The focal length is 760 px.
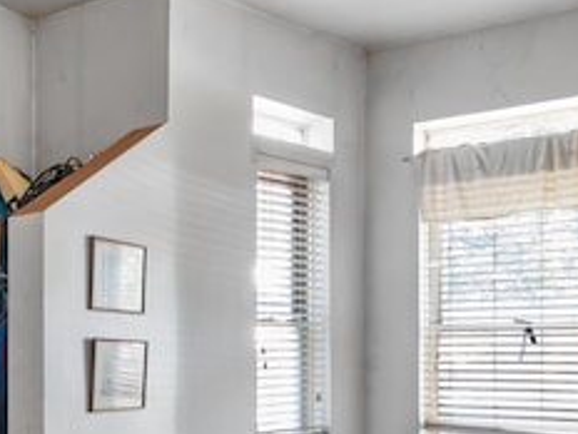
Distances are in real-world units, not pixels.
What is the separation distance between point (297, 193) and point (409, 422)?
4.28 feet

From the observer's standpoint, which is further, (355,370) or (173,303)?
(355,370)

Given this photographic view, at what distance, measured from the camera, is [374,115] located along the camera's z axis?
4236mm

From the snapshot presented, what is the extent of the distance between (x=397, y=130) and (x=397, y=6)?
2.17 feet

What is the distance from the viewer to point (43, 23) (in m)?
3.68

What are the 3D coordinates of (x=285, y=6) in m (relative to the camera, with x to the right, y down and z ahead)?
(-0.04, -0.94, 3.72)

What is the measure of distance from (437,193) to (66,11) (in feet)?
6.50

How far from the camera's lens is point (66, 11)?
11.9ft

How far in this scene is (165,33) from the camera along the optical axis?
3.34 metres

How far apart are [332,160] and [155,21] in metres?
1.15

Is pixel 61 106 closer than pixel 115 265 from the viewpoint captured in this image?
No

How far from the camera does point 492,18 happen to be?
12.9 feet

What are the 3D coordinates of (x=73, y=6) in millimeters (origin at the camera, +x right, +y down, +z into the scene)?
(-1000, -945, 3592)

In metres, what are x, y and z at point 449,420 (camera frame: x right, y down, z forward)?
(0.80, 1.04, 3.83)

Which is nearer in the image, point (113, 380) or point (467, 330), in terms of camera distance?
point (113, 380)

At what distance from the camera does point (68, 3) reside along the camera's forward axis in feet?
11.7

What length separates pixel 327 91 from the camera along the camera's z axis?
404 centimetres

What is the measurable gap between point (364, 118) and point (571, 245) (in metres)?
1.24

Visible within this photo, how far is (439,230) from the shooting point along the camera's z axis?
4.02 m

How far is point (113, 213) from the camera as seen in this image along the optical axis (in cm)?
290

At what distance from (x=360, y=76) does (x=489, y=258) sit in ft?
3.87
